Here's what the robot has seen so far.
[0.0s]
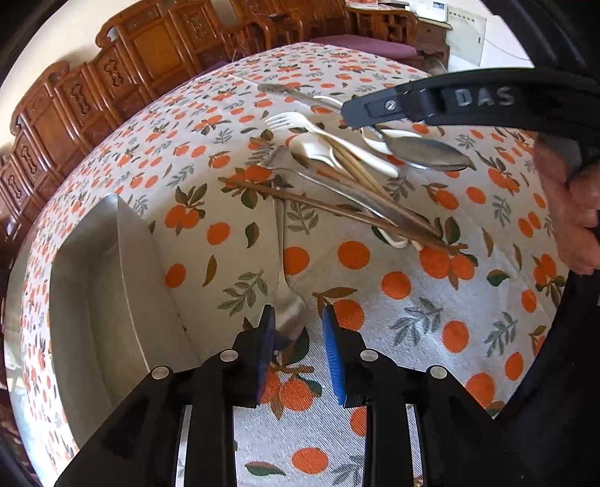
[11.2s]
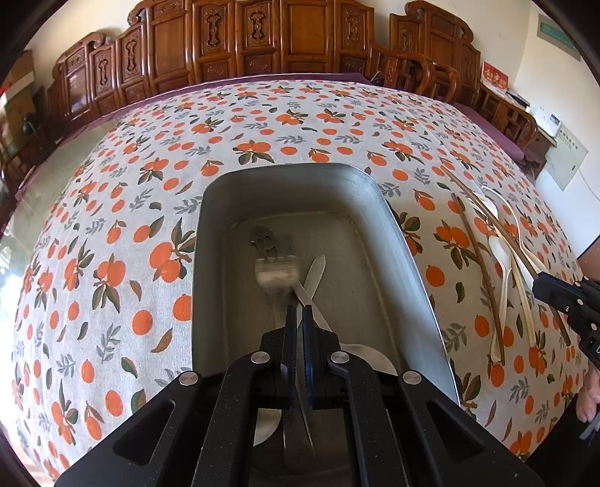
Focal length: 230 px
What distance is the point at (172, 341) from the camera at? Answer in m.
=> 0.140 metres
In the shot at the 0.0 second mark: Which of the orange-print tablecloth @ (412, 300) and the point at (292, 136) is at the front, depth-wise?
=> the orange-print tablecloth @ (412, 300)
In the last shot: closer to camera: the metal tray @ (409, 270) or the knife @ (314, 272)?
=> the metal tray
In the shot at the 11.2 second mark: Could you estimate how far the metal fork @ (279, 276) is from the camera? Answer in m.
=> 0.154 metres
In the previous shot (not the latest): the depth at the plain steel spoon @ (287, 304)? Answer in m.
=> 0.140 metres
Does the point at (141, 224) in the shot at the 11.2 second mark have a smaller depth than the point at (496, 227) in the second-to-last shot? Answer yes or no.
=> no
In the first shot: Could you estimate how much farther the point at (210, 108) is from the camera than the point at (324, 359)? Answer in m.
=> 0.178 metres
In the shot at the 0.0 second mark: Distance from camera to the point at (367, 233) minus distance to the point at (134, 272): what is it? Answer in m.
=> 0.036 metres
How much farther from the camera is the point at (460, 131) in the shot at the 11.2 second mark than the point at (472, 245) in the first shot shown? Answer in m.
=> 0.241 metres
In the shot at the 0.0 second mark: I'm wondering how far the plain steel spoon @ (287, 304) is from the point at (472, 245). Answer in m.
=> 0.142 metres
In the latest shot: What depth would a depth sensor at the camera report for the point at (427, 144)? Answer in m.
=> 0.309 metres
